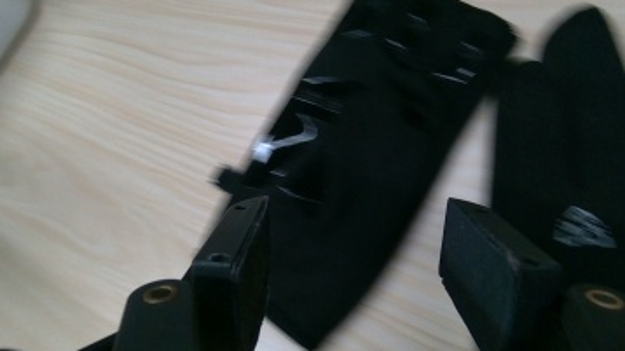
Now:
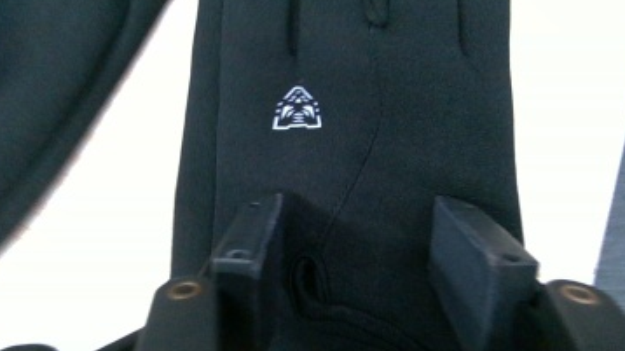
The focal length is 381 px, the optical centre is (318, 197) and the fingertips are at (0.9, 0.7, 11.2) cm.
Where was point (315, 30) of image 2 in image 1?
[595, 162]
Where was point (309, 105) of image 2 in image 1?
[596, 226]
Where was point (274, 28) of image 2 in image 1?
[554, 155]
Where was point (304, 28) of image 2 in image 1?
[585, 160]
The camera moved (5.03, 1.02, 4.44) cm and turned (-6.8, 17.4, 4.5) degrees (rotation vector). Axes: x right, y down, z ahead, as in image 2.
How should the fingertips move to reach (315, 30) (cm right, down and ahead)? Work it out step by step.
Same point in image 1: (595, 162)
Lens distortion: small
Corrected for the turn = (595, 162) rotated by (6.8, -17.4, -4.5) degrees = (445, 109)
Parallax in x = 445 - 315 = 130 px
Pixels from centre = 445 - 318 = 127 px
Depth = (focal length * move right - pixels from centre * move ahead) / parallax = (381 * 5.03 - 127 * 4.44) / 130 = (1916.43 - 563.88) / 130 = 1352.55 / 130 = 10.4 cm
Right of the camera = (x - centre x) * depth / focal length = (315 - 318) * 10.4 / 381 = -0.1 cm
Down from the camera = (y - centre y) * depth / focal length = (30 - 197) * 10.4 / 381 = -4.6 cm
From the fingertips = (right, down, depth) - fingertips = (-0.1, -4.6, 10.4) - (0.9, 0.7, 11.2) = (-1.0, -5.3, -0.8) cm
Between the fingers? no
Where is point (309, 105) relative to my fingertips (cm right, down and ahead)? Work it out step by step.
Same point in image 1: (596, 226)
Lens distortion: small
Corrected for the turn = (596, 226) rotated by (6.8, -17.4, -4.5) degrees = (447, 165)
Parallax in x = 447 - 309 = 138 px
Pixels from centre = 447 - 318 = 129 px
Depth = (focal length * move right - pixels from centre * move ahead) / parallax = (381 * 5.03 - 129 * 4.44) / 138 = (1916.43 - 572.76) / 138 = 1343.67 / 138 = 9.7 cm
Right of the camera = (x - centre x) * depth / focal length = (309 - 318) * 9.7 / 381 = -0.2 cm
Down from the camera = (y - centre y) * depth / focal length = (105 - 197) * 9.7 / 381 = -2.3 cm
From the fingertips = (right, down, depth) - fingertips = (-0.2, -2.3, 9.7) - (0.9, 0.7, 11.2) = (-1.1, -3.0, -1.5) cm
Between the fingers? no
